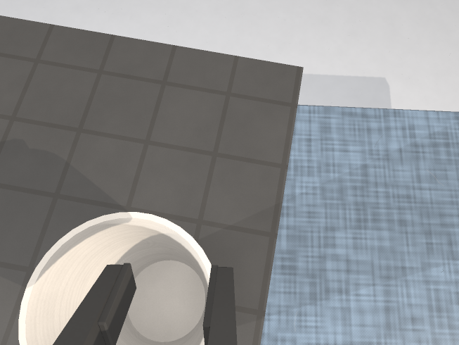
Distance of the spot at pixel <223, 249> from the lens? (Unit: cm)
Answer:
25.8 centimetres
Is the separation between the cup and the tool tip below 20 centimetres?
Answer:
Yes
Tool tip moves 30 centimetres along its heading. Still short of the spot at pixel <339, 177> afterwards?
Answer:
No
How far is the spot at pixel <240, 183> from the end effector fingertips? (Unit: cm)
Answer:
16.4 centimetres
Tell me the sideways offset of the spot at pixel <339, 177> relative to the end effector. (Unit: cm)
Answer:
10.1 centimetres to the right
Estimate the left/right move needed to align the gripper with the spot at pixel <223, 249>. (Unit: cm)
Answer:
0.5 centimetres to the right
